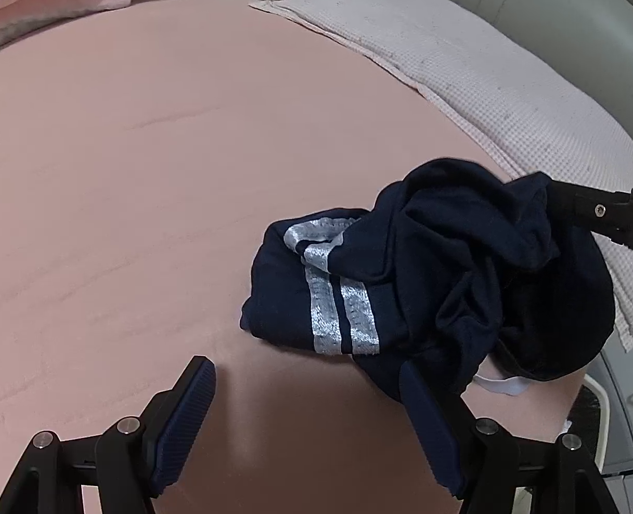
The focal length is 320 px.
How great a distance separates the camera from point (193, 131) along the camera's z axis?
0.236 meters

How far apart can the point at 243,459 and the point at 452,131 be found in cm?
37.7

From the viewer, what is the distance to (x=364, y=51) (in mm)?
403

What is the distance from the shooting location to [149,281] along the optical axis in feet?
0.538

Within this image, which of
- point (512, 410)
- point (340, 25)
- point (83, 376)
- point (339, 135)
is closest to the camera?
point (83, 376)

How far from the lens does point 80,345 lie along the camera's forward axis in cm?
13.4

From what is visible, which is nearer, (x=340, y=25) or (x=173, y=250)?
(x=173, y=250)

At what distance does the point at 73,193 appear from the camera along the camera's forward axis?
0.180 m

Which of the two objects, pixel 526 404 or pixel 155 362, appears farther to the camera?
pixel 526 404

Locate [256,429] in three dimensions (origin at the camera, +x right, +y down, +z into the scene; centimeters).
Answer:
(-2.9, 8.3, 14.0)

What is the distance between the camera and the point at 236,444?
0.437ft

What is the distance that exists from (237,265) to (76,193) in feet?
0.444

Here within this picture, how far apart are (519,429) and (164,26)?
0.636 m

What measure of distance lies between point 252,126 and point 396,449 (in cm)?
25.8

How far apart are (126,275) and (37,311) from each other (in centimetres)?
6.3

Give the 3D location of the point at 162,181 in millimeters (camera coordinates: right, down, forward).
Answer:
(-107, -54, 203)

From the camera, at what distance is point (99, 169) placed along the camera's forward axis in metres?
0.196

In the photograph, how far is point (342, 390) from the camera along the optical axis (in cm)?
16.1

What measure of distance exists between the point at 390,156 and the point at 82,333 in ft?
0.889

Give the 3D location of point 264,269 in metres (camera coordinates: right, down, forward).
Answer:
(-0.027, 0.007, 0.166)

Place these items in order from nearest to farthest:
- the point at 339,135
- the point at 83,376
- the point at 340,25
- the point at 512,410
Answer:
the point at 83,376
the point at 512,410
the point at 339,135
the point at 340,25

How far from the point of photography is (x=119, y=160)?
0.671 ft

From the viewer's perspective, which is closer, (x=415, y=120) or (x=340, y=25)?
(x=415, y=120)
